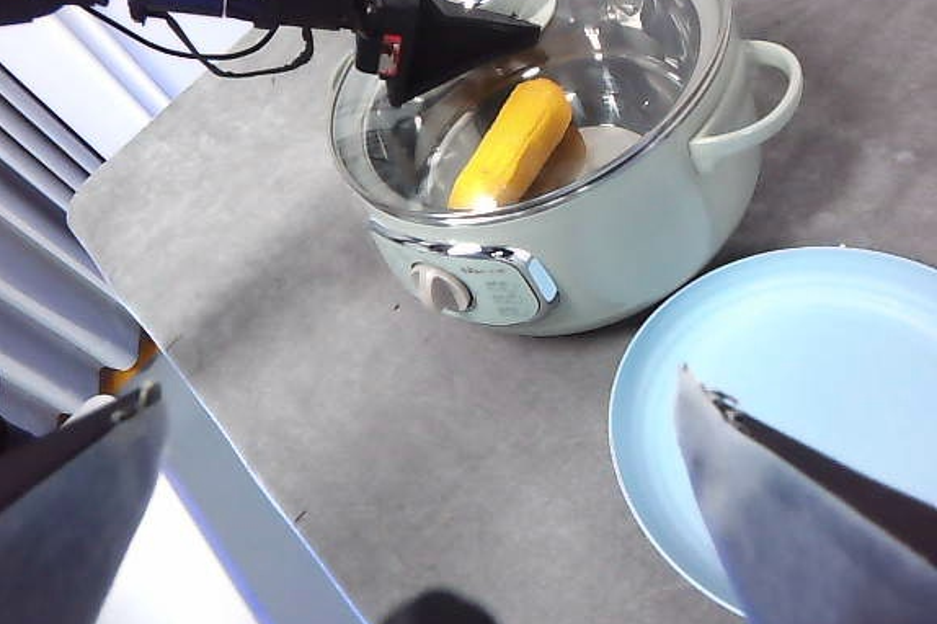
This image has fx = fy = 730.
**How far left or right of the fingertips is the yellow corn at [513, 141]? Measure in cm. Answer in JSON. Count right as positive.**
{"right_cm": 5.5}

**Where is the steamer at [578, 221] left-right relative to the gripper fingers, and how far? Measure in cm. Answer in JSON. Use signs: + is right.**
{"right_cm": 7.5}

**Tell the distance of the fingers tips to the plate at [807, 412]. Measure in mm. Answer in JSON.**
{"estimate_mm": 312}

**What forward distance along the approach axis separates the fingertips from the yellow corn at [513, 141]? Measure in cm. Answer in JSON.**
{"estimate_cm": 34.3}

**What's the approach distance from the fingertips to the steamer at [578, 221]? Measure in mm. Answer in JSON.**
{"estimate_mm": 228}

